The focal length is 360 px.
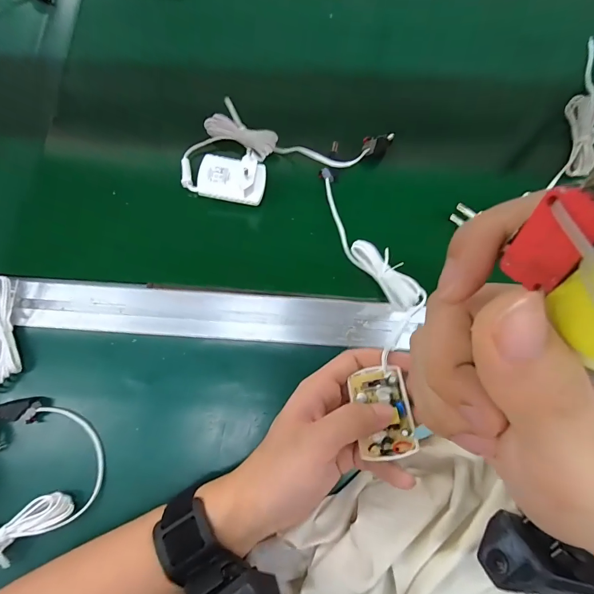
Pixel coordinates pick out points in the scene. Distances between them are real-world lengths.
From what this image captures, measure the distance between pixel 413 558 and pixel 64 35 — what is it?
608mm

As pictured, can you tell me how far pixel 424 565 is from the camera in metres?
0.23

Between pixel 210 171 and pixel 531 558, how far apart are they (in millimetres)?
347

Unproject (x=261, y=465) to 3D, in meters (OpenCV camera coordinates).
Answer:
(-0.022, 0.107, 0.230)

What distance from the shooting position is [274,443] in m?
0.23

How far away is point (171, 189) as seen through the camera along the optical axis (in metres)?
0.35

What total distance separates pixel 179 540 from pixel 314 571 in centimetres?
9.3

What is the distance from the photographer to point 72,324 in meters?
0.31

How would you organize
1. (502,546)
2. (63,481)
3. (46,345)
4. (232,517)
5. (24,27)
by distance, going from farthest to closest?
(24,27) → (46,345) → (63,481) → (232,517) → (502,546)

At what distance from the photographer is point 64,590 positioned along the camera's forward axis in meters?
0.21

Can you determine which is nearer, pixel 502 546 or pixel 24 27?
pixel 502 546

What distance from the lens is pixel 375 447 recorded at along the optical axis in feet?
0.79

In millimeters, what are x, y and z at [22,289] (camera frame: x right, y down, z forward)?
(-242, -7, 319)

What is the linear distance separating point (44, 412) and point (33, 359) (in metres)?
0.05

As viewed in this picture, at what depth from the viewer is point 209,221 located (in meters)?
0.37

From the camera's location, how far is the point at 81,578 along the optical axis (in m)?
0.21

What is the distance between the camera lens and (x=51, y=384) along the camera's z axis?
31.0 cm

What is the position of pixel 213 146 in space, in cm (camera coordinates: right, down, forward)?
(-8.5, -15.3, 36.7)

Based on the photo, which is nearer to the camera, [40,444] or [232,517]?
[232,517]

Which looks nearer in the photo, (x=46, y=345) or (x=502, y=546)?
(x=502, y=546)

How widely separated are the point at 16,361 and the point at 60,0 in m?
0.42

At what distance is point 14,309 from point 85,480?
0.16 metres

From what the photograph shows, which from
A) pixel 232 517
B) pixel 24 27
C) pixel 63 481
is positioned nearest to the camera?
pixel 232 517
